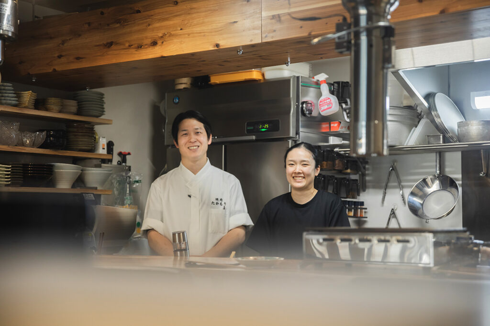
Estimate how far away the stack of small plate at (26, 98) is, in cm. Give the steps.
Edges: (16, 95), (36, 95)
Real size ≈ 14.3 cm
Size in the image = 36 - 16 = 20 px
Focal length ≈ 500 px
Depth = focal length * real size / size in the image = 500 * 14.3 / 20 = 357.5 cm
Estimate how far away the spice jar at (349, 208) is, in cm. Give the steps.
Edges: (349, 200), (349, 216)
Real size ≈ 13.6 cm
Size in the image = 216 - 200 = 16 px
Depth = focal length * real size / size in the image = 500 * 13.6 / 16 = 425.0 cm
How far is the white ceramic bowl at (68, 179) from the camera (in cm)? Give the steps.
Edges: (53, 174), (80, 174)
Real size ≈ 19.5 cm
Size in the image = 80 - 53 = 27 px
Depth = focal length * real size / size in the image = 500 * 19.5 / 27 = 361.1 cm
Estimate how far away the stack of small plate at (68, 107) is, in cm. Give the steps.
Edges: (61, 107), (77, 107)
Real size ≈ 12.6 cm
Size in the image = 77 - 61 = 16 px
Depth = focal length * real size / size in the image = 500 * 12.6 / 16 = 393.8 cm
